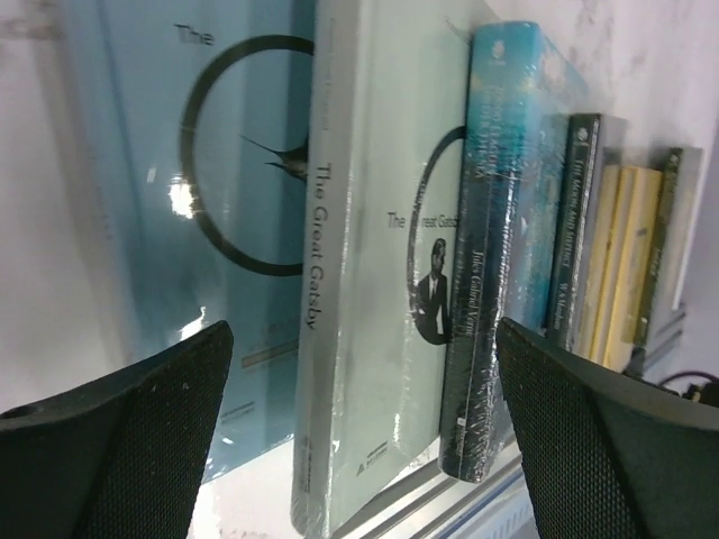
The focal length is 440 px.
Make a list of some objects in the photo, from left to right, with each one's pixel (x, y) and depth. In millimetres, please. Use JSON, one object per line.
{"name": "blue book", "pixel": [197, 112], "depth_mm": 144}
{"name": "teal book", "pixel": [389, 98], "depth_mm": 147}
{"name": "blue book", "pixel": [522, 92], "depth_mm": 184}
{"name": "black book", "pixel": [594, 140], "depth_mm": 254}
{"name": "yellow book", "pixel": [608, 189], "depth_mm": 313}
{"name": "yellow book", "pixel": [626, 186], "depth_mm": 358}
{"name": "yellow book", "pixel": [640, 227], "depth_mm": 406}
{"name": "black book", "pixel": [658, 302], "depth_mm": 490}

